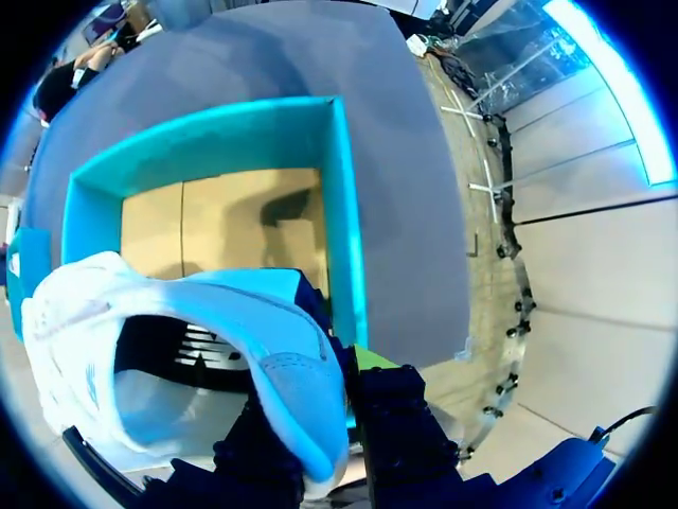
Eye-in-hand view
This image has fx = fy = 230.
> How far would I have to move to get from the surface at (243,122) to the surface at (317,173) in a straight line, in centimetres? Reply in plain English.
Estimated: 14.1 centimeters.
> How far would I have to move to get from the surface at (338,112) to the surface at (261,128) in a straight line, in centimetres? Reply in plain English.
Estimated: 8.3 centimeters.
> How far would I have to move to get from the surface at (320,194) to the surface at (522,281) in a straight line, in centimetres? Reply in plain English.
Estimated: 183.6 centimeters.
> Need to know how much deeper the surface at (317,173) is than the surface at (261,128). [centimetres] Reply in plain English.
10.8 centimeters, approximately.
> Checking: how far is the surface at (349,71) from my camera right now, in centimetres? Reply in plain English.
31.6 centimeters, roughly.
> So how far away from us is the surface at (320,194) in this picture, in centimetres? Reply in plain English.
Roughly 29.9 centimeters from the viewpoint.
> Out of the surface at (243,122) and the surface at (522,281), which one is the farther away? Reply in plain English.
The surface at (522,281), I'd say.
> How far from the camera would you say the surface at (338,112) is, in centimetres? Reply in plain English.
The camera is 16.6 centimeters from the surface at (338,112).
